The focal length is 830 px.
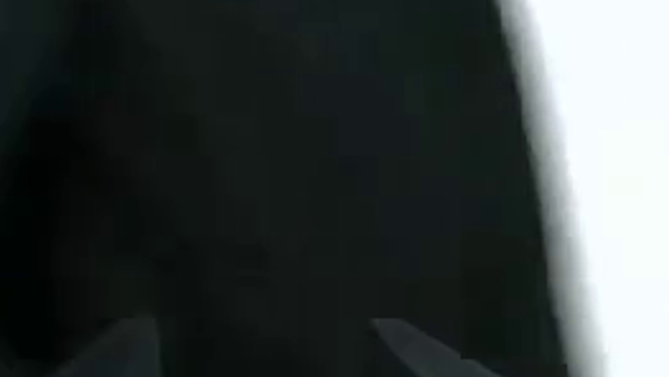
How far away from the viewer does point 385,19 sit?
254 mm

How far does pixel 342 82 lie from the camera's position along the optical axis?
0.809 feet

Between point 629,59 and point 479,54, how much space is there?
0.047 meters

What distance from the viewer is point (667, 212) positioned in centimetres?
26.3

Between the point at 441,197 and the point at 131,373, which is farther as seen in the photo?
the point at 441,197

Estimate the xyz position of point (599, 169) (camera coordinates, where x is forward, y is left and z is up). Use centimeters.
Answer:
(26.1, -7.6, 0.5)

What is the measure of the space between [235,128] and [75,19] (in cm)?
5.7

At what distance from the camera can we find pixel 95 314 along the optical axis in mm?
217

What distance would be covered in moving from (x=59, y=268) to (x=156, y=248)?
27mm

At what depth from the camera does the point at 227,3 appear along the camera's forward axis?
243 mm

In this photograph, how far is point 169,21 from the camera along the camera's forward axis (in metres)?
0.238

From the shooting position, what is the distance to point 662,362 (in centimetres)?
25.4

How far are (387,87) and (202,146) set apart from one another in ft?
0.190

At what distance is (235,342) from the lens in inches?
8.85

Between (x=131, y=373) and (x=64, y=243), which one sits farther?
(x=64, y=243)

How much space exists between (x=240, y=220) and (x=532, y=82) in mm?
98

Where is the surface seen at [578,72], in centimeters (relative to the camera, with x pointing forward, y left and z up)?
(26.6, -7.1, 3.5)

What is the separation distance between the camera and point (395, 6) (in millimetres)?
256

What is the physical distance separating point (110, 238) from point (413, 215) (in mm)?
87

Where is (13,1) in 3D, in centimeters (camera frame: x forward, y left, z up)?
(22.8, 9.3, 5.5)
